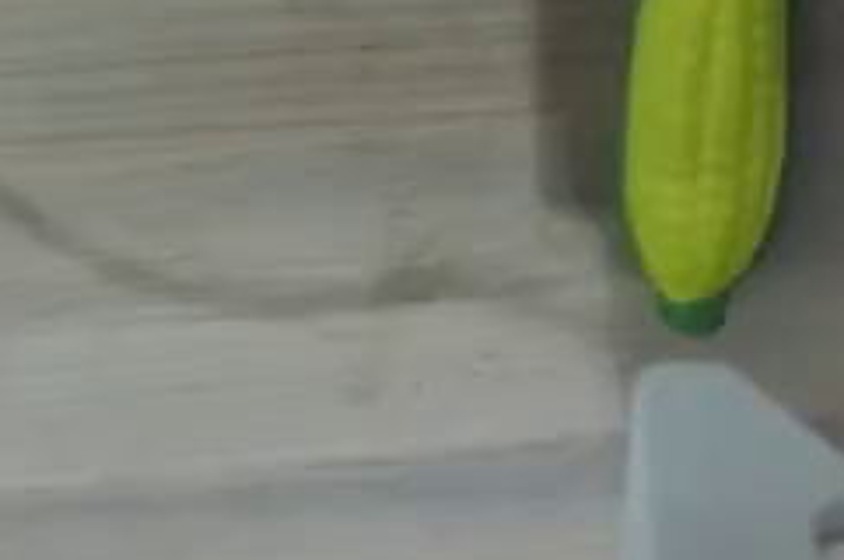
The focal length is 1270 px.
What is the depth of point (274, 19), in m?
0.27
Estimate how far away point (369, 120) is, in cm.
27.7
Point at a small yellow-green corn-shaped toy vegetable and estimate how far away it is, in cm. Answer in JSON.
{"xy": [705, 99], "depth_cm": 25.2}
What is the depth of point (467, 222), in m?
0.29
